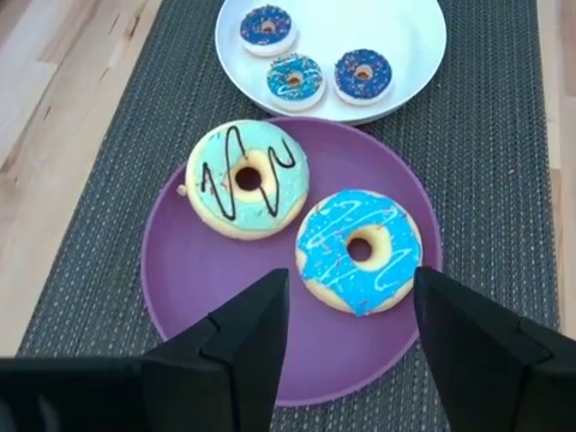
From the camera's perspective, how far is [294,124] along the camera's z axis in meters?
0.29

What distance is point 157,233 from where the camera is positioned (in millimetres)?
269

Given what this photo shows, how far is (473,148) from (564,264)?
0.359ft

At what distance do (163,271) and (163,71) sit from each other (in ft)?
0.62

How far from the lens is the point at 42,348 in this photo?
0.27 m

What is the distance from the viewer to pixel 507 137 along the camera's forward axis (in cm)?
30.2

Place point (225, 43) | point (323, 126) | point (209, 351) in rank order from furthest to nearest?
1. point (225, 43)
2. point (323, 126)
3. point (209, 351)

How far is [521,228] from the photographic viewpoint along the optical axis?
0.892ft

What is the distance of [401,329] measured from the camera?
23.3 cm

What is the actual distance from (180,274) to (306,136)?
134 millimetres

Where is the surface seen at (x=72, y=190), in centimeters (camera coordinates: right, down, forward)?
(-16.6, -2.0, 31.5)

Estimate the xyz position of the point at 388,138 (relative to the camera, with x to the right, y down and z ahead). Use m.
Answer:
(0.082, -0.063, 0.310)

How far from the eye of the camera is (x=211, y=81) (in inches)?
13.62

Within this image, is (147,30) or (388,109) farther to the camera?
(147,30)

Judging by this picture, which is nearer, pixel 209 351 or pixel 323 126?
pixel 209 351

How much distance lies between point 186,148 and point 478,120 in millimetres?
240

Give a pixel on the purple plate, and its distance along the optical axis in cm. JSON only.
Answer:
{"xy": [192, 282], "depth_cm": 26.8}

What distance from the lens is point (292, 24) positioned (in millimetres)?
337
